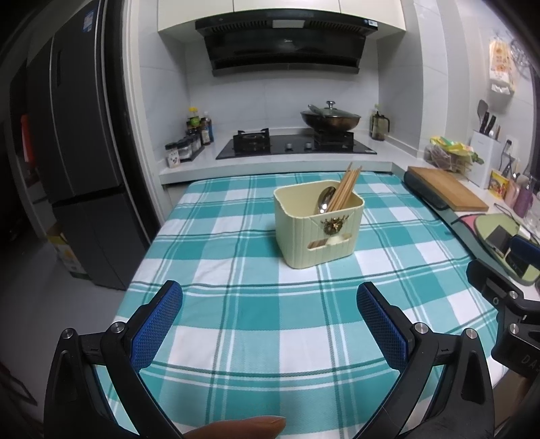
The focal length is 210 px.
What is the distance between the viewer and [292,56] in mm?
892

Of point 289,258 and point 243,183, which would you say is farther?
point 243,183

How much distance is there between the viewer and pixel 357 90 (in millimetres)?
1071

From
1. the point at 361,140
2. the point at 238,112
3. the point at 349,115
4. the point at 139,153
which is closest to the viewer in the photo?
the point at 139,153

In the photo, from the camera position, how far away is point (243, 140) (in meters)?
0.966

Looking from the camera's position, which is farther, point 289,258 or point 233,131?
point 233,131

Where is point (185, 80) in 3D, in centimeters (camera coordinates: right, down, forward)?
(-51.8, -89.2, 100.1)

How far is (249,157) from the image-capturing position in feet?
2.794

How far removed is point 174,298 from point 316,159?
0.797 meters

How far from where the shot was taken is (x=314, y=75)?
103.5cm

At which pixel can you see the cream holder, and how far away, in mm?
[317,224], 354 mm

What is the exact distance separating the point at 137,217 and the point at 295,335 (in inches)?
35.43

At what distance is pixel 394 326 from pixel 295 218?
280 mm

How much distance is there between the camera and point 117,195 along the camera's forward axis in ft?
2.570

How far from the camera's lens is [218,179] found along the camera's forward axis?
0.809 m

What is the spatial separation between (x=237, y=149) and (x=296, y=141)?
1.036ft

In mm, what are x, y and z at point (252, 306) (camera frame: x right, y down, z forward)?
(-27, 144, 345)

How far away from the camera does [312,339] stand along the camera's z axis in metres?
0.283
